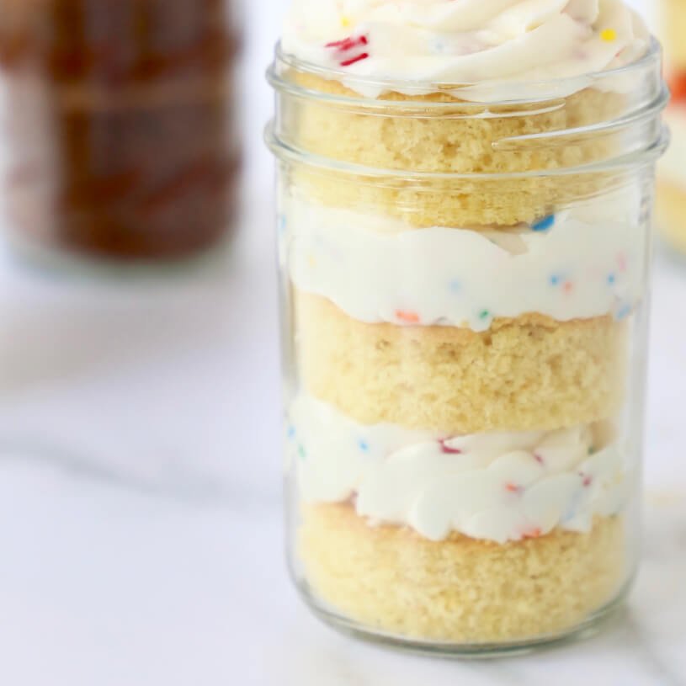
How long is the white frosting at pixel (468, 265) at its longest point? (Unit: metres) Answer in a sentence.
I'd say 0.069 meters.
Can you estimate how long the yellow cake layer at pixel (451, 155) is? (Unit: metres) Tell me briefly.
0.066 meters end to end.
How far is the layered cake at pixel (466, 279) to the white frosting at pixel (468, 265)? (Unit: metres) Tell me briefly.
roughly 0.003 meters
